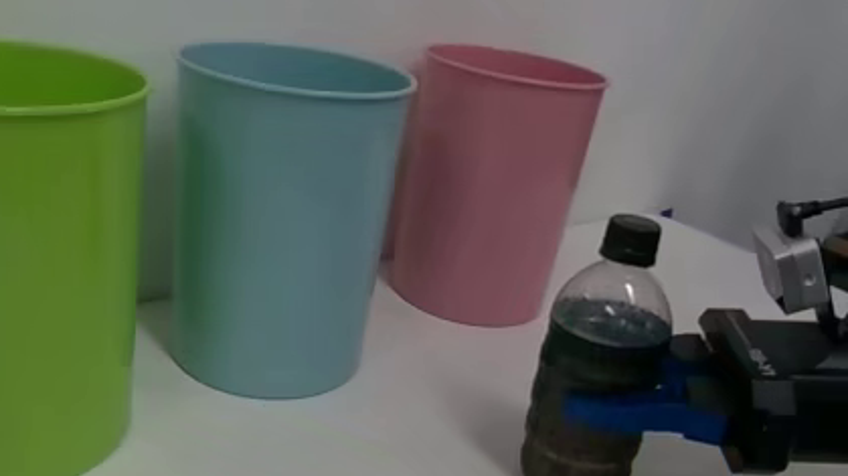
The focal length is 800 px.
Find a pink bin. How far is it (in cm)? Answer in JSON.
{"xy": [492, 167], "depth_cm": 60.7}
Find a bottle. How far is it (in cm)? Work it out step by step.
Location: (614, 323)
Endpoints: (542, 345), (658, 374)
Size in the image = √((658 − 542)² + (374 − 345)²) = 120 px
Physical size ≈ 6.1 cm
Distance from the camera = focal length × physical size / size in the image = 800 × 6.1 / 120 = 40.7 cm
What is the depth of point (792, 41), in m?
1.073
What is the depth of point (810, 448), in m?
0.365
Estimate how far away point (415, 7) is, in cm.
66.1
